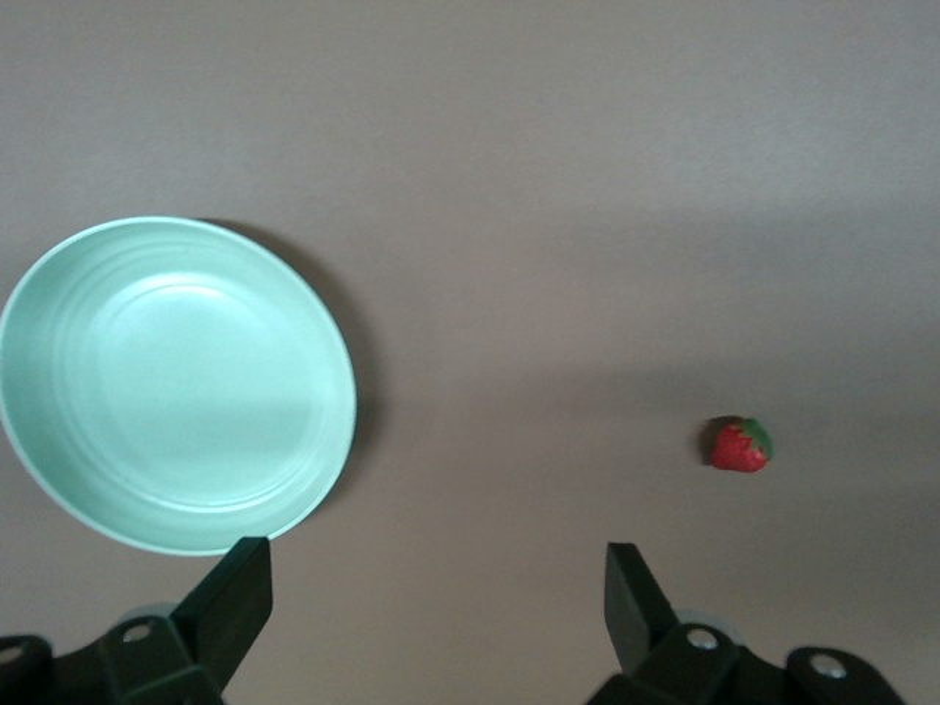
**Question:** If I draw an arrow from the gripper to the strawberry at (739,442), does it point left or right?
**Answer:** Right.

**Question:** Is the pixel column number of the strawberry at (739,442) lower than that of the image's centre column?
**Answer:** No.

